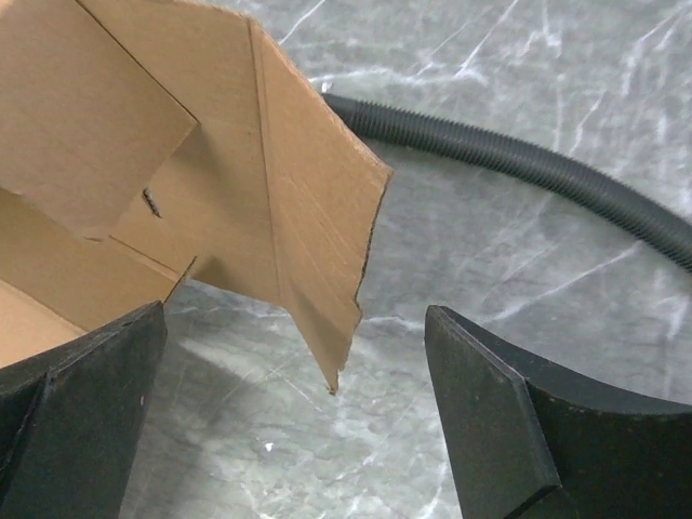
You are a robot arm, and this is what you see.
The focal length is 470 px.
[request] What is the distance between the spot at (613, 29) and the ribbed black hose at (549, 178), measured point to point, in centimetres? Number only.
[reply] 14.4
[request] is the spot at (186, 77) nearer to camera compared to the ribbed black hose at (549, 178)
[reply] Yep.
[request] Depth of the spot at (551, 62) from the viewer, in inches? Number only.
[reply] 14.0
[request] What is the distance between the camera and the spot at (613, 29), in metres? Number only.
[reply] 0.365
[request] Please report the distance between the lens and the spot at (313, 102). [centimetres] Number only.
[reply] 11.1
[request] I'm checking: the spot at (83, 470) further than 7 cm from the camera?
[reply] Yep.
